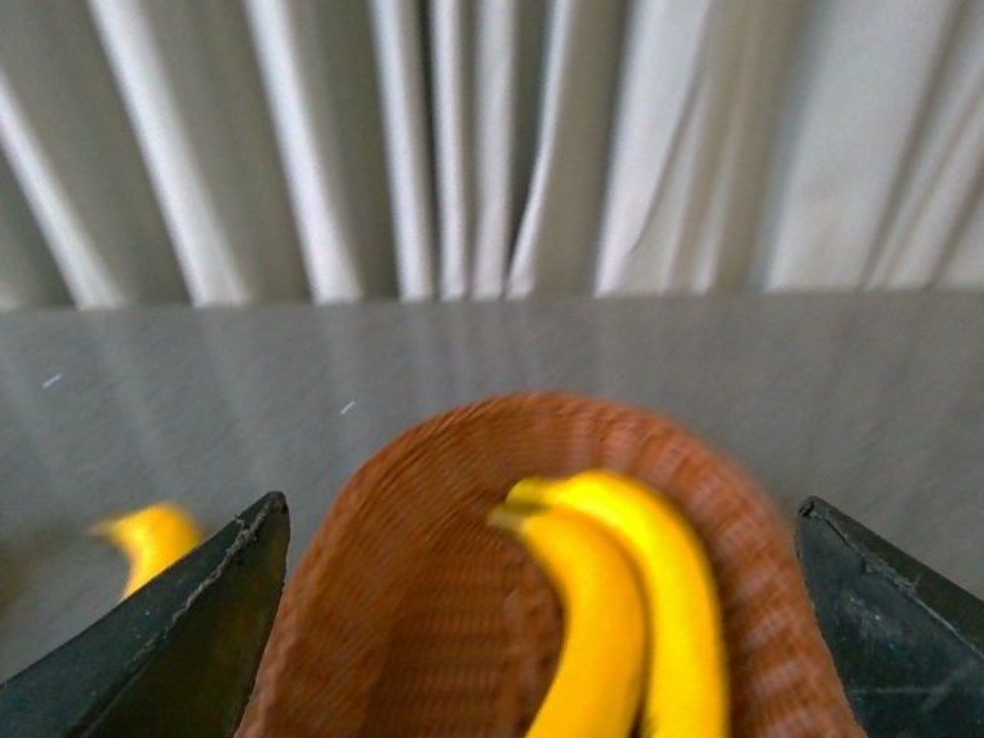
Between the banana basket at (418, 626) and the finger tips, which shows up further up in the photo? The finger tips are further up in the photo.
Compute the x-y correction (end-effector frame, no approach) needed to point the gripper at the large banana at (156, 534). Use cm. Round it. Jog 20 centimetres left and 18 centimetres down.
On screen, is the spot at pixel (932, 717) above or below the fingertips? In the camera image, the spot at pixel (932, 717) is below the fingertips.
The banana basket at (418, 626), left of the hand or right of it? Confirmed: left.
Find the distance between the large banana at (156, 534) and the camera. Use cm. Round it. Roughly 35 centimetres from the viewpoint.
